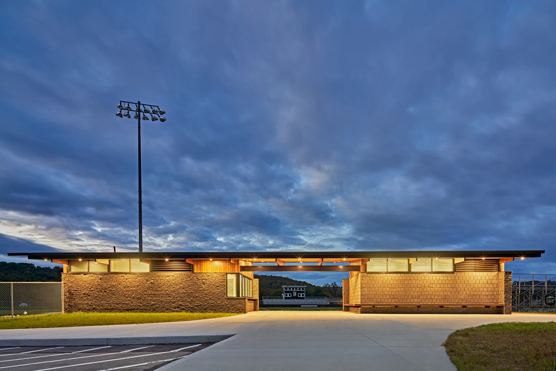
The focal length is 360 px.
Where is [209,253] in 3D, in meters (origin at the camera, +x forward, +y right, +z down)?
(20.75, -3.97, 3.90)

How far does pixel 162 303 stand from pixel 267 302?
22.1 meters

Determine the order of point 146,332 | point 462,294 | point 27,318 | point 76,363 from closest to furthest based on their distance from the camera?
point 76,363 < point 146,332 < point 27,318 < point 462,294

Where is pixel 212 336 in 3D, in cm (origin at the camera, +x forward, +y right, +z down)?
(990, -180, 415)

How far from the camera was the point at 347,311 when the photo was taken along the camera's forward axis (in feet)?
86.3

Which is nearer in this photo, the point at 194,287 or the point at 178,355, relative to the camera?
the point at 178,355

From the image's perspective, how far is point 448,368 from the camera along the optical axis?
5.64 m

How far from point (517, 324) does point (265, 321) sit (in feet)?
29.2

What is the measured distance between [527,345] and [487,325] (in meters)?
4.79

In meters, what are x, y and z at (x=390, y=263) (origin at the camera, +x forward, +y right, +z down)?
(21.61, 6.74, 4.69)

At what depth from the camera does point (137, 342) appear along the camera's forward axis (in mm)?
9695

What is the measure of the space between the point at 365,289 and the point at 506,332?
13.2m

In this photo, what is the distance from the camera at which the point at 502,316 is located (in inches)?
704

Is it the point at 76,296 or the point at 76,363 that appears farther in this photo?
the point at 76,296

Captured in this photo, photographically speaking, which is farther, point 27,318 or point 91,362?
point 27,318

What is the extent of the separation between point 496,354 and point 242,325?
9057 millimetres

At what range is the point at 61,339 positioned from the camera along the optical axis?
991cm

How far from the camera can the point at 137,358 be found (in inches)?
297

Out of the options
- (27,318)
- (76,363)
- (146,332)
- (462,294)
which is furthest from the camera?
(462,294)

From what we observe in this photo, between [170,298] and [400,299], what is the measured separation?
13.7 meters

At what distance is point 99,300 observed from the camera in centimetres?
2153

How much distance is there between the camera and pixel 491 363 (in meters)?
5.70

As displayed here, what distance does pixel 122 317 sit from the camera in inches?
685
